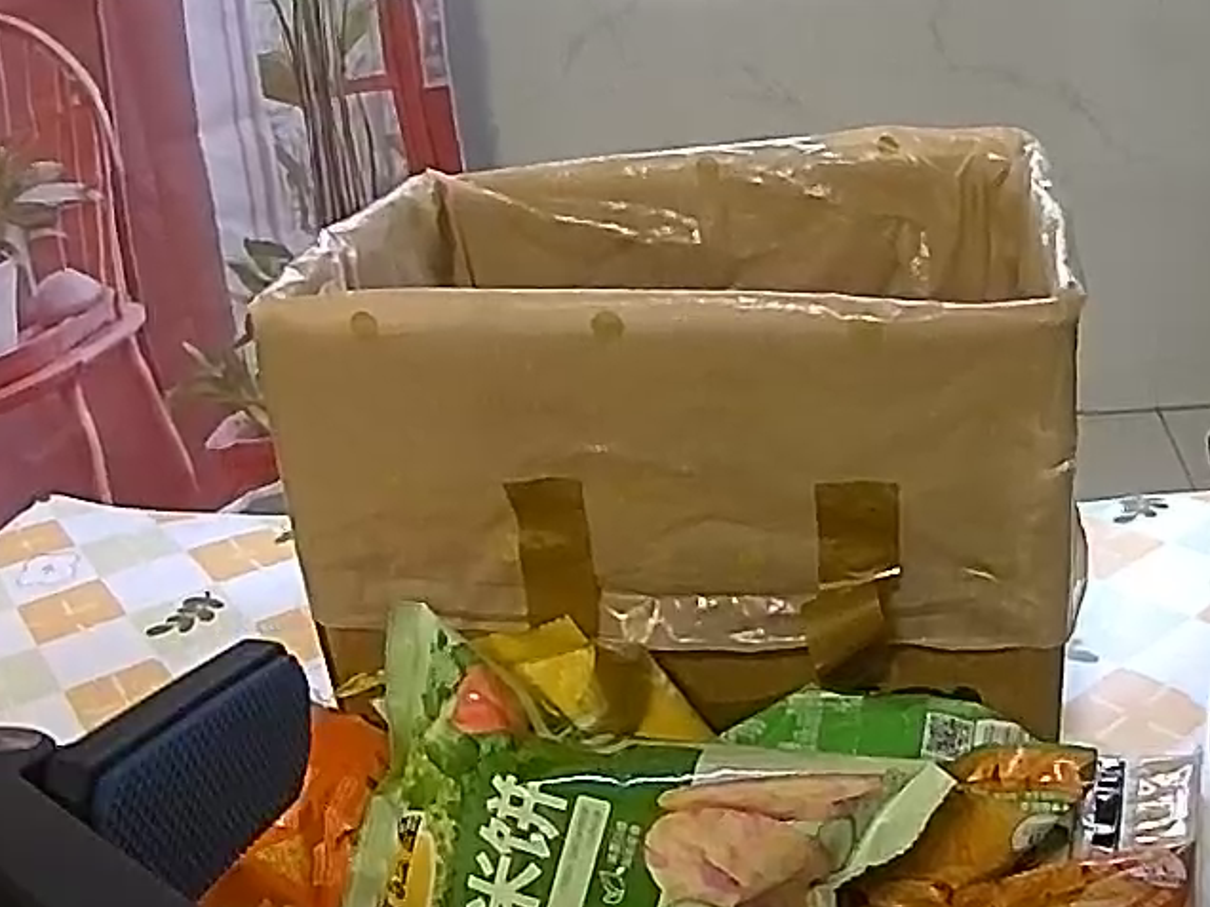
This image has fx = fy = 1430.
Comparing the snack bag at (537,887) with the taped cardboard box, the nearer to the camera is the snack bag.
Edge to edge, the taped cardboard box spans 0.291 m.
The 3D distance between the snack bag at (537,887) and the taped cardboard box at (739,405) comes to 0.180 m.
